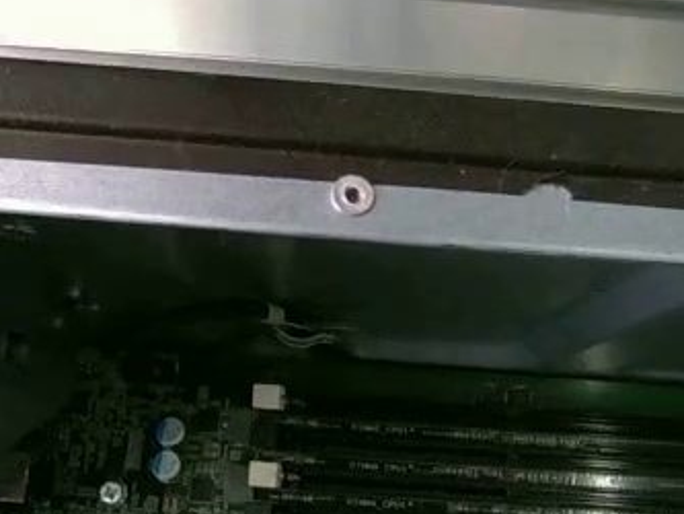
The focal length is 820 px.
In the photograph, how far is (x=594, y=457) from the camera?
0.236m

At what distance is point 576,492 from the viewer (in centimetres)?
23.3

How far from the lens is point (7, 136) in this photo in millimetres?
91

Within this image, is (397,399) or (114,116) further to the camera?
(397,399)

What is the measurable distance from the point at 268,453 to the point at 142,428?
0.037 metres

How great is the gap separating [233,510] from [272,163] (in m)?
0.153

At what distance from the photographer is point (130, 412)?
0.229 m

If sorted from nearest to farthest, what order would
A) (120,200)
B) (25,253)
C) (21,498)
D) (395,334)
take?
(120,200) < (25,253) < (21,498) < (395,334)

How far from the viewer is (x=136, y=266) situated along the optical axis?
0.155m

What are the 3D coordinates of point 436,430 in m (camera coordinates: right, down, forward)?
(0.027, 0.049, 0.235)

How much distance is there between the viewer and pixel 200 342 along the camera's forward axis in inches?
8.92

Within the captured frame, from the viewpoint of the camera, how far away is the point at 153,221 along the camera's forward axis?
0.091 metres

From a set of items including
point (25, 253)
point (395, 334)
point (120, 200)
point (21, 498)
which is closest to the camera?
point (120, 200)

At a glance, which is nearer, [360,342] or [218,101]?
[218,101]

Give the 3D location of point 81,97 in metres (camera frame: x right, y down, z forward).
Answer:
(-0.030, -0.019, 0.092)

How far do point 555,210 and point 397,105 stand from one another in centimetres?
2.2

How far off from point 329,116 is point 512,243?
0.084 ft

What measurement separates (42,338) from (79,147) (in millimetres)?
82

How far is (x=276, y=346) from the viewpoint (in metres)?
0.233

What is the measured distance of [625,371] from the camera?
0.757 ft

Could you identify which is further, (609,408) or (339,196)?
(609,408)

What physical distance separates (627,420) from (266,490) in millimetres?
106

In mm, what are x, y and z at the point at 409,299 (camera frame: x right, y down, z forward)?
(15, 9, 185)
